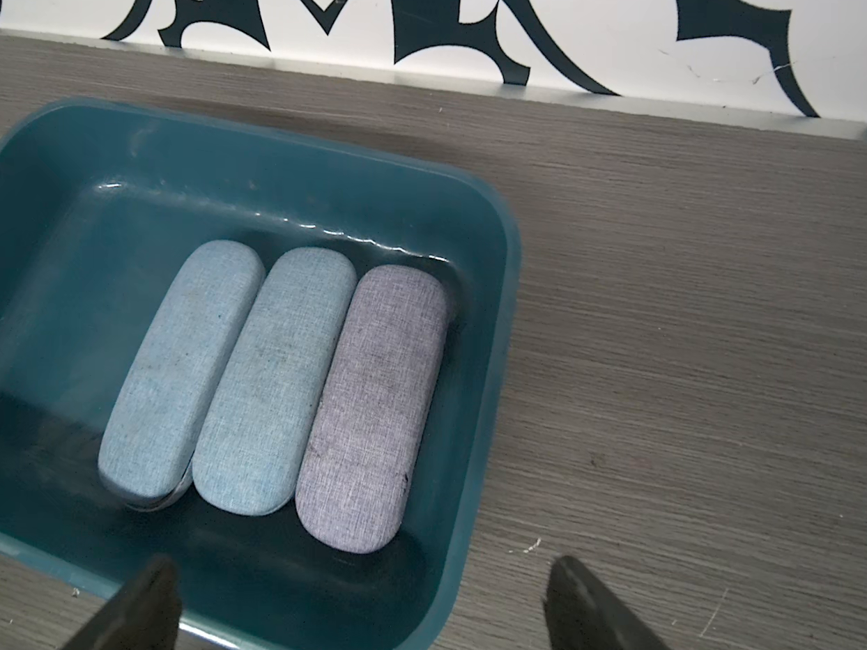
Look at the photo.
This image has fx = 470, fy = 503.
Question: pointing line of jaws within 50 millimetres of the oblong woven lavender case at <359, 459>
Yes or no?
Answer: No.

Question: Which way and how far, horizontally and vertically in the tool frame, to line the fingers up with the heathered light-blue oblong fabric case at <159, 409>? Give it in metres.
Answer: The gripper should go 0.123 metres left and 0.080 metres down.

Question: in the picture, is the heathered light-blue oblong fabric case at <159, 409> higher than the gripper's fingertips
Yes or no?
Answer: Yes.

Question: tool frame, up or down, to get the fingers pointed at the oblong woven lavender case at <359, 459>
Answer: In the end effector's frame, pointing straight at the oblong woven lavender case at <359, 459> requires the gripper to move down.

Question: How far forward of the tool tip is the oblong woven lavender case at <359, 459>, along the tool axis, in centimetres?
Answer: 12.5 centimetres forward.

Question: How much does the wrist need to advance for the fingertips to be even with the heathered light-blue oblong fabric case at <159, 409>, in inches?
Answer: Roughly 6.1 inches.

